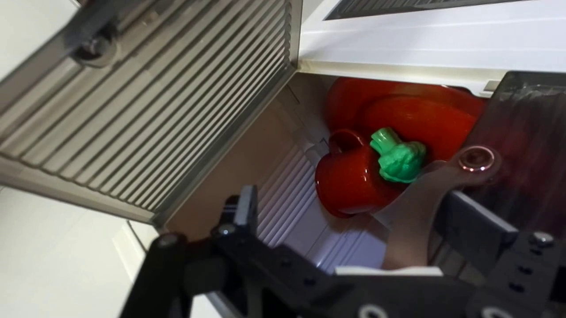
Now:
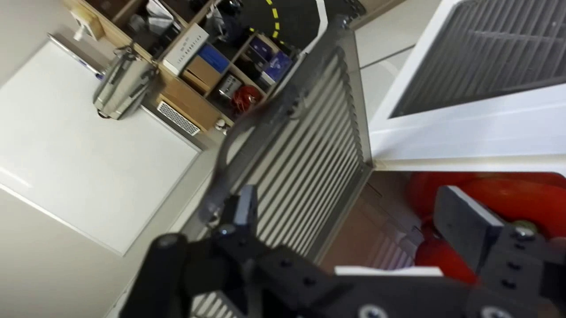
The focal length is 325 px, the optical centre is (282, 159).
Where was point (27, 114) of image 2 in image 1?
out of view
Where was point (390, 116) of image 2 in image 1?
[325, 18]
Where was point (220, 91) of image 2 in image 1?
out of view
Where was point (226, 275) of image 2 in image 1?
on the gripper
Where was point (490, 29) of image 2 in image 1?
out of view
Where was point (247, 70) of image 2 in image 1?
out of view
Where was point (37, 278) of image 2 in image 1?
out of view
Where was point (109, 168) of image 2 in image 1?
out of view
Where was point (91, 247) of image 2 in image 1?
out of view
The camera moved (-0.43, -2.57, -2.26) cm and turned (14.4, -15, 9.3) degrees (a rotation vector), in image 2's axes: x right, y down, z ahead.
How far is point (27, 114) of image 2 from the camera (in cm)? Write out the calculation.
Match in image 1: out of view, so can't triangulate
Depth by eye: about 186.1 cm
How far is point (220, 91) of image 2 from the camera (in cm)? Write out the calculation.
Match in image 1: out of view, so can't triangulate
Depth by eye: about 221.3 cm
